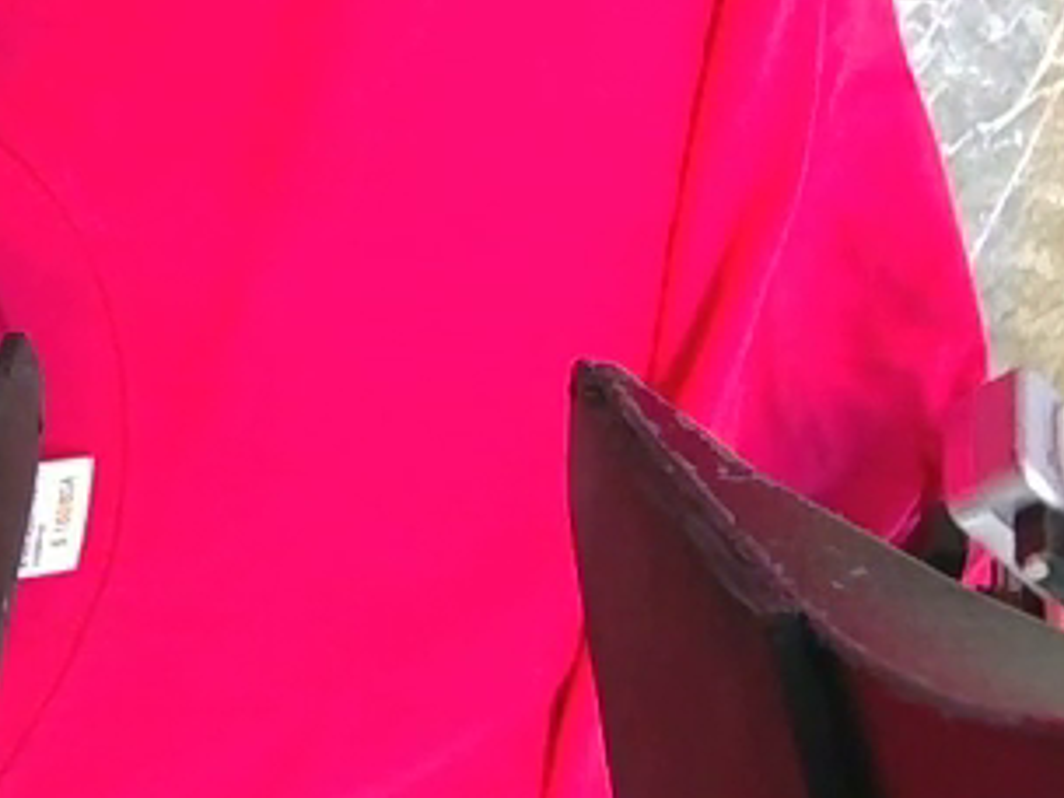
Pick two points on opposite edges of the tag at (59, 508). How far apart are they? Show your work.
Physical size ~ 2.4 cm
Opposite edges: (46, 576), (69, 460)
Apparent size = sqrt((69 - 46)**2 + (576 - 460)**2) = 118 px
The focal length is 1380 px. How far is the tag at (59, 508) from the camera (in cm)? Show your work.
Depth = focal length * physical size / apparent size = 1380 * 2.4 / 118 = 28.1 cm
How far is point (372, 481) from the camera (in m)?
0.33
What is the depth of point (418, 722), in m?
0.35
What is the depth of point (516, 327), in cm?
34.9
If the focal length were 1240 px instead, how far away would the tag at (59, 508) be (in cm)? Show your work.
Depth = focal length * physical size / apparent size = 1240 * 2.4 / 118 = 25.2 cm
